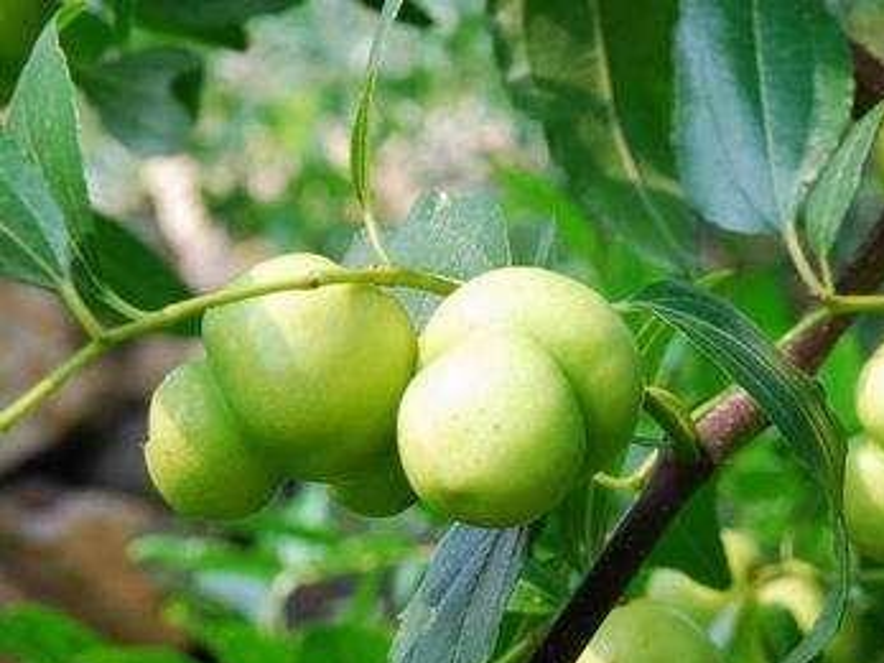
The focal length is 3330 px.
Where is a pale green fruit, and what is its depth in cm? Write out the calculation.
Position in the image: (312, 368)
Edge pixels: (256, 266), (368, 462)
Size in pixels = sqrt((368 - 256)^2 + (462 - 266)^2) = 226 px
True size: about 2.7 cm
Depth = focal length * true size / size in pixels = 3330 * 2.7 / 226 = 39.8 cm
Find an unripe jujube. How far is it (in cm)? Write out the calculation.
Position in the image: (515, 396)
Edge pixels: (442, 511), (589, 289)
Size in pixels = sqrt((589 - 442)^2 + (511 - 289)^2) = 266 px
True size: about 3.1 cm
Depth = focal length * true size / size in pixels = 3330 * 3.1 / 266 = 38.8 cm
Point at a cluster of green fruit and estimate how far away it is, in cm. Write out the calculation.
Position in the image: (396, 399)
Edge pixels: (151, 414), (640, 383)
Size in pixels = sqrt((640 - 151)^2 + (414 - 383)^2) = 490 px
True size: about 5.8 cm
Depth = focal length * true size / size in pixels = 3330 * 5.8 / 490 = 39.4 cm
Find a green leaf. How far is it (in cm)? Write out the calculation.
Position in the image: (780, 409)
Edge pixels: (694, 286), (841, 618)
Size in pixels = sqrt((841 - 694)^2 + (618 - 286)^2) = 363 px
True size: about 4.5 cm
Depth = focal length * true size / size in pixels = 3330 * 4.5 / 363 = 41.3 cm
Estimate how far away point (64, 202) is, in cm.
40.7
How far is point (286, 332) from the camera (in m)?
0.390
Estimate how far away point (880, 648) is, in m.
0.593
